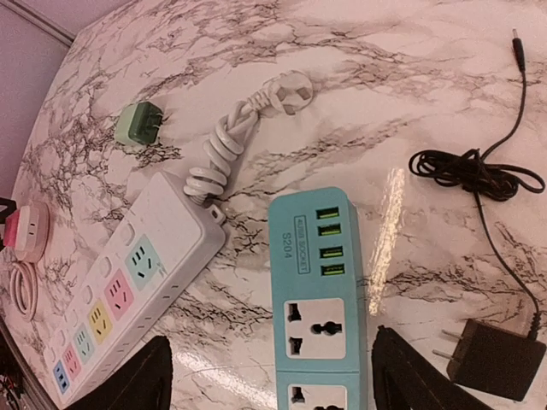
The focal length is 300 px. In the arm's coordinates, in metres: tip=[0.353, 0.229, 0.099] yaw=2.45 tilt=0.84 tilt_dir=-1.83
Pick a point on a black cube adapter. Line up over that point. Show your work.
Black cube adapter: pixel (494, 360)
Where the gripper would land: (317, 328)
Offset right in the image ≈ 0.096 m
Offset up in the image ≈ -0.027 m
Image right, in the arm's axes = (cos(yaw), sin(yaw)) = (cos(2.45), sin(2.45)) = (-0.770, 0.638)
Image up, in the arm's axes = (-sin(yaw), cos(yaw)) = (-0.638, -0.770)
Move = offset right × image right + offset up × image up = 0.096 × (-0.770, 0.638) + (-0.027) × (-0.638, -0.770) = (-0.057, 0.082) m
Goal = tip + move = (0.353, 0.229) + (-0.057, 0.082) = (0.296, 0.311) m
Length of the move = √((-0.057)² + 0.082²) = 0.100 m
Lined up to begin with (within 0.02 m)? 0.100 ≥ 0.02, so no
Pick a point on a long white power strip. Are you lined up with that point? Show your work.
Long white power strip: pixel (167, 237)
Where the gripper would land: (317, 328)
Offset right in the image ≈ -0.108 m
Offset up in the image ≈ 0.058 m
Image right, in the arm's axes = (cos(yaw), sin(yaw)) = (cos(2.45), sin(2.45)) = (-0.770, 0.638)
Image up, in the arm's axes = (-sin(yaw), cos(yaw)) = (-0.638, -0.770)
Move = offset right × image right + offset up × image up = -0.108 × (-0.770, 0.638) + 0.058 × (-0.638, -0.770) = (0.046, -0.114) m
Goal = tip + move = (0.353, 0.229) + (0.046, -0.114) = (0.399, 0.115) m
Length of the move = √(0.046² + (-0.114)²) = 0.123 m
Lined up (within 0.02 m)? 0.123 ≥ 0.02, so no
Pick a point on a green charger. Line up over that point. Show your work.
Green charger: pixel (139, 121)
Where the gripper would land: (317, 328)
Offset right in the image ≈ -0.166 m
Offset up in the image ≈ 0.177 m
Image right, in the arm's axes = (cos(yaw), sin(yaw)) = (cos(2.45), sin(2.45)) = (-0.770, 0.638)
Image up, in the arm's axes = (-sin(yaw), cos(yaw)) = (-0.638, -0.770)
Move = offset right × image right + offset up × image up = -0.166 × (-0.770, 0.638) + 0.177 × (-0.638, -0.770) = (0.015, -0.242) m
Goal = tip + move = (0.353, 0.229) + (0.015, -0.242) = (0.368, -0.013) m
Length of the move = √(0.015² + (-0.242)²) = 0.242 m
Lined up to begin with (within 0.02 m)? 0.242 ≥ 0.02, so no
